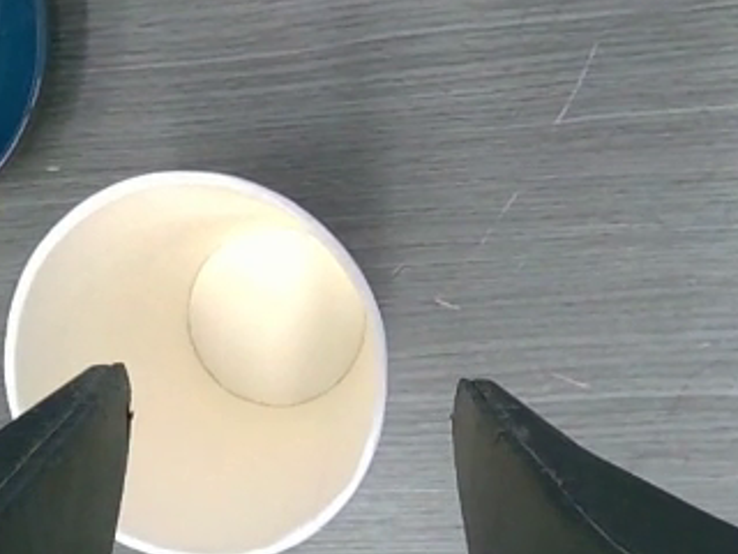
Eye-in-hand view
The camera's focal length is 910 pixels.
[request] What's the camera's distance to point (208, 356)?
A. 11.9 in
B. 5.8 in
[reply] A. 11.9 in
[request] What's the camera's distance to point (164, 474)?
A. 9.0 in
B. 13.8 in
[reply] A. 9.0 in
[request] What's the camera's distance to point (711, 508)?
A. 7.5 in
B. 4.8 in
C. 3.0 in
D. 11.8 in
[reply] D. 11.8 in
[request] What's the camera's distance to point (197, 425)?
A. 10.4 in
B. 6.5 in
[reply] A. 10.4 in
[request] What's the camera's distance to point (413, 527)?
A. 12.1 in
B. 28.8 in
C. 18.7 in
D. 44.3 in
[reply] A. 12.1 in
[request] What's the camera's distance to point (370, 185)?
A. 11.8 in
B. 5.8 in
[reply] A. 11.8 in
